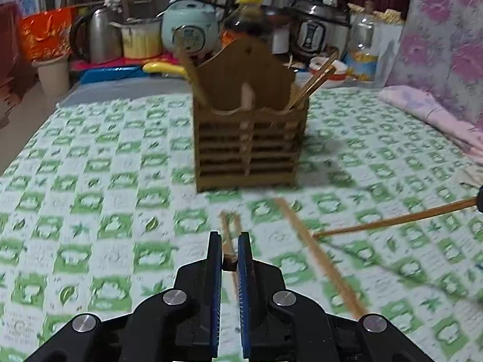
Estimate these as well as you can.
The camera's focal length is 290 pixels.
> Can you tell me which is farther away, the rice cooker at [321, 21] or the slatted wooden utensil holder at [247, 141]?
the rice cooker
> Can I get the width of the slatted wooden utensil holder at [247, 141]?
143 millimetres
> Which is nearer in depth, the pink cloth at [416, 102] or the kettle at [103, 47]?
the pink cloth
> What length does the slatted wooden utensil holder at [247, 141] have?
201 millimetres
